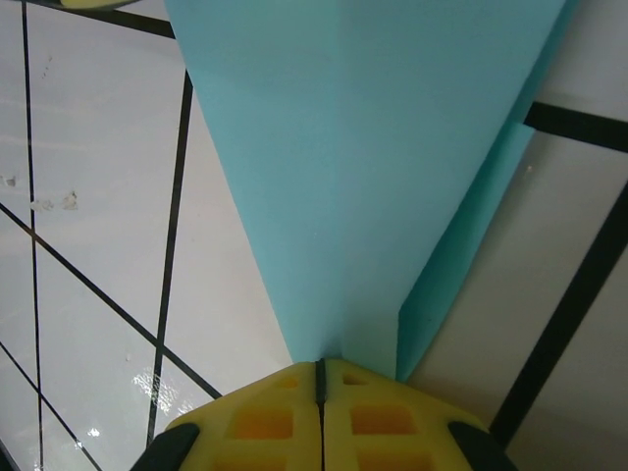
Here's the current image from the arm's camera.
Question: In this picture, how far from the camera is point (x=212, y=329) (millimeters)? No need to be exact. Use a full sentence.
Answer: The picture puts point (x=212, y=329) at a depth of 117 millimetres.

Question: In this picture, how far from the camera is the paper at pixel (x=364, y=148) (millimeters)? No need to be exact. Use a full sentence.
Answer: The picture puts the paper at pixel (x=364, y=148) at a depth of 75 millimetres.

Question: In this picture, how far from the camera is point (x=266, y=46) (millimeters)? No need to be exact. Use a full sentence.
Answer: The picture puts point (x=266, y=46) at a depth of 84 millimetres.

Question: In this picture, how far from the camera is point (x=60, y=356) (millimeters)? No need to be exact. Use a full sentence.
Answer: The picture puts point (x=60, y=356) at a depth of 191 millimetres.

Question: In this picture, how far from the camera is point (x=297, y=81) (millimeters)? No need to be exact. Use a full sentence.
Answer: The picture puts point (x=297, y=81) at a depth of 81 millimetres.

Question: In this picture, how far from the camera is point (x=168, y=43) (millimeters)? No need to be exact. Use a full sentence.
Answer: The picture puts point (x=168, y=43) at a depth of 105 millimetres.

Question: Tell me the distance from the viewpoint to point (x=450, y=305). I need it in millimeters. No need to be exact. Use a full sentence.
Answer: Along the camera's viewing axis, point (x=450, y=305) is 74 millimetres out.

